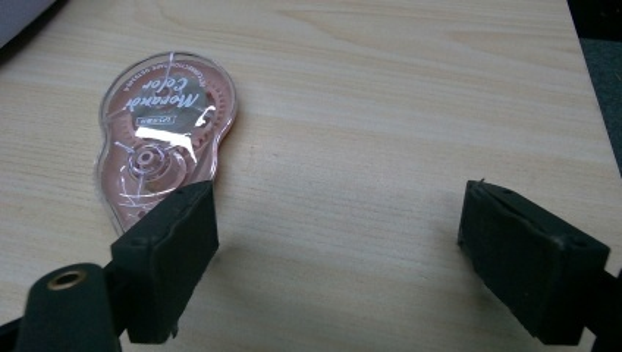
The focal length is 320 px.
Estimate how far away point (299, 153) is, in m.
0.125
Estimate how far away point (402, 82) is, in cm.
14.2
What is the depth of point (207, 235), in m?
0.082
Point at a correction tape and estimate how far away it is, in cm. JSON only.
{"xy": [167, 113], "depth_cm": 11.6}
